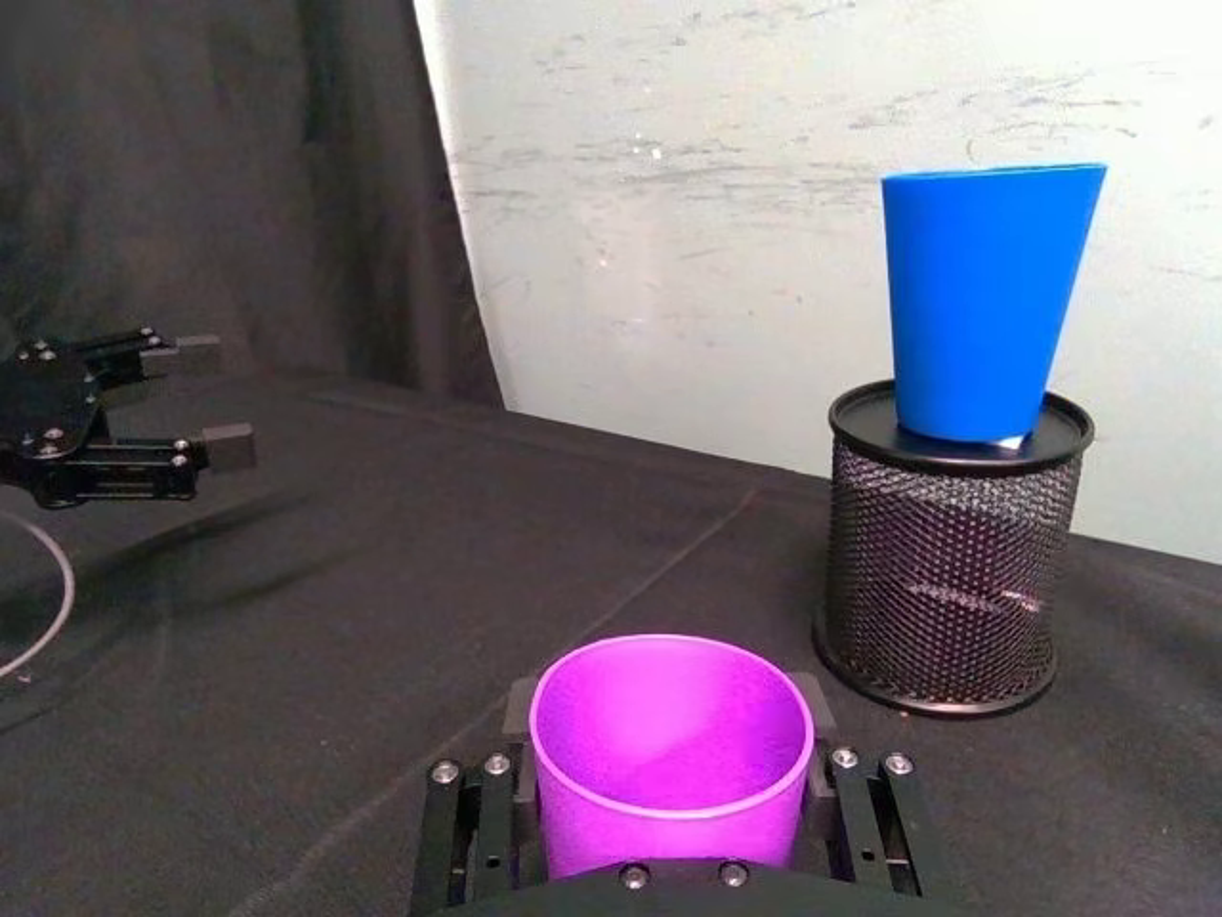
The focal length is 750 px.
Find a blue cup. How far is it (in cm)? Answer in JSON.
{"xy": [986, 243], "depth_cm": 21.2}
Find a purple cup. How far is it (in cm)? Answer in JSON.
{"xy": [673, 740], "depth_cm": 16.6}
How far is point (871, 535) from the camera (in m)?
0.253
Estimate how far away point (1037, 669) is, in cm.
26.5
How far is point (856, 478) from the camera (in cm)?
25.2
